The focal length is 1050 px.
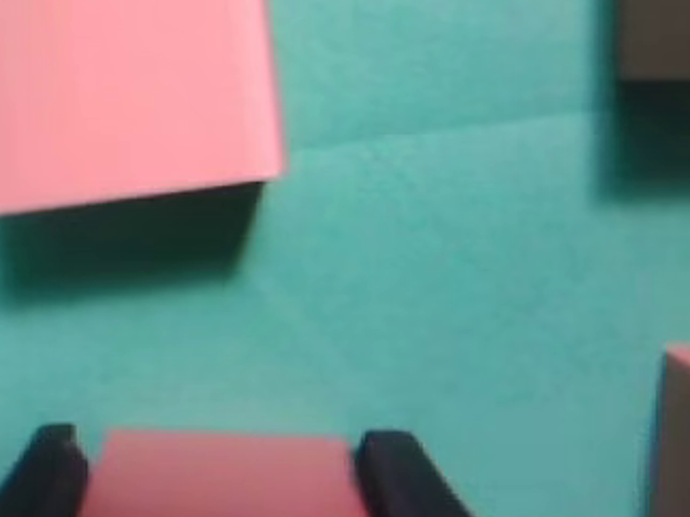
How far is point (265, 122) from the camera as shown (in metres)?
0.094

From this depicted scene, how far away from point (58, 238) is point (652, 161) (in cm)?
7.1

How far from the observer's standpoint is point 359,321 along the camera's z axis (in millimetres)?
128

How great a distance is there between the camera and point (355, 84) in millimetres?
124

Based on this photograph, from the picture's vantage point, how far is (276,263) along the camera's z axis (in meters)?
0.126

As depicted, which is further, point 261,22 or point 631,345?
point 631,345

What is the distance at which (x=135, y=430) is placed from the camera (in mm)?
126

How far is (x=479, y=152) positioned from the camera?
0.126 meters

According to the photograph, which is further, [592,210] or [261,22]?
[592,210]

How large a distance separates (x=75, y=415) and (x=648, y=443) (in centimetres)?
7.0

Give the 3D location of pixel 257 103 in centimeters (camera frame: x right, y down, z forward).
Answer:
(-0.8, -1.4, 9.4)

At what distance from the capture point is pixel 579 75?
0.126 metres

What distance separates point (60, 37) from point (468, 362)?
2.55 inches

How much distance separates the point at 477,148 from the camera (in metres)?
0.126

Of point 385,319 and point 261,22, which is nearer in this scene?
point 261,22

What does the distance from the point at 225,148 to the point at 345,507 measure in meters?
0.038

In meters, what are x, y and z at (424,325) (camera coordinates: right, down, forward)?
(0.009, 0.008, 0.129)

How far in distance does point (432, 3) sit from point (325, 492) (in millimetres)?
57

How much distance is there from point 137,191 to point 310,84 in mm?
35

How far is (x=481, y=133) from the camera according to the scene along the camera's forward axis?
12.6 cm

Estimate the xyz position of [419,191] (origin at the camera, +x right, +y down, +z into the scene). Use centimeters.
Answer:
(0.9, -0.8, 12.6)
